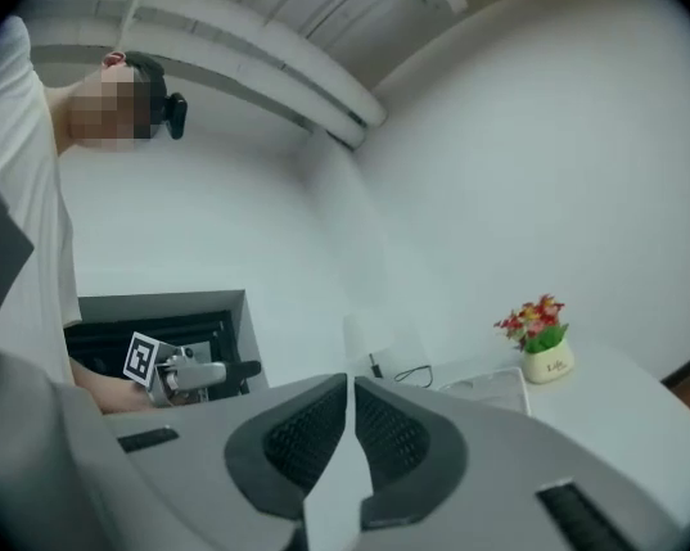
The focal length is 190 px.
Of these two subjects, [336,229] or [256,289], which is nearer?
[256,289]

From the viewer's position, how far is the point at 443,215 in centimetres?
100.0

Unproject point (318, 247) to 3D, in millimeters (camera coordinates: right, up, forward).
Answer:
(-178, 187, 1262)

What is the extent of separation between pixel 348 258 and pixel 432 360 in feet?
2.471

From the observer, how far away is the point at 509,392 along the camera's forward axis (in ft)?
0.814

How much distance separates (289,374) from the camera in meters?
0.754

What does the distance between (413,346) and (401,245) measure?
0.612 m

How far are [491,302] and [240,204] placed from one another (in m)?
1.456

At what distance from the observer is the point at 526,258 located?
72.5 centimetres

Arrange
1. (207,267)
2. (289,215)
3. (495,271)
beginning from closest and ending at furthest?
(207,267) < (495,271) < (289,215)

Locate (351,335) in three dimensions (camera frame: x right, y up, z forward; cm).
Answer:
(2.4, -23.5, 72.9)

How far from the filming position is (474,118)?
0.816 meters

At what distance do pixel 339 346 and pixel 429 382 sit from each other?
19.93 inches

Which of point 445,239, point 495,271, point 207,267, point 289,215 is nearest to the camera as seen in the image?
point 207,267

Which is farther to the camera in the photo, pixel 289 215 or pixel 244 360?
pixel 289 215

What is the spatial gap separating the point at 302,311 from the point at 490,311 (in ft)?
3.186

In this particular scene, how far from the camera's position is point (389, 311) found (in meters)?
1.006

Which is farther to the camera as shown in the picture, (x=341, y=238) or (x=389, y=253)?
(x=341, y=238)

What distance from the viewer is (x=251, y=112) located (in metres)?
1.096

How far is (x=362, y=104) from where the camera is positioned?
3.553 ft

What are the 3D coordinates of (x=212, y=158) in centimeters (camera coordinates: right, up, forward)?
(-84.2, 74.6, 99.2)

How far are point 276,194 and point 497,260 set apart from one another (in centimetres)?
138.8

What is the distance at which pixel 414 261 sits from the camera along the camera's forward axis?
3.699ft
